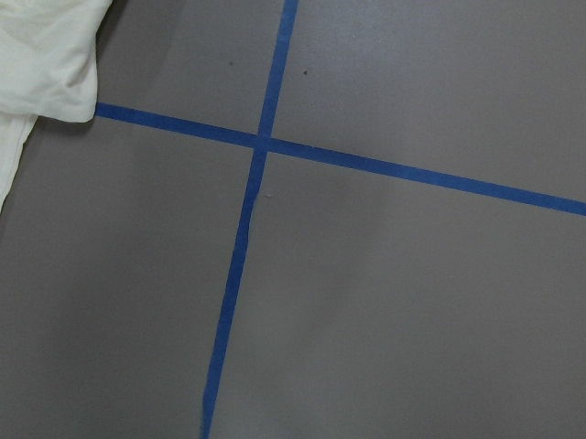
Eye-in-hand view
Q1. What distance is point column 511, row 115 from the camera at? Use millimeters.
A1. 323

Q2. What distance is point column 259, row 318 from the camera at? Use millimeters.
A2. 311

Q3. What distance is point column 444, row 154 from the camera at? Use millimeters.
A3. 319

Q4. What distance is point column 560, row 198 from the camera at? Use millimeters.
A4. 326

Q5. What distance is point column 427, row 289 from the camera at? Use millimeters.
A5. 319

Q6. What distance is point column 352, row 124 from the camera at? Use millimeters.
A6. 315

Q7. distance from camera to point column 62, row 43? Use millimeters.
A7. 273

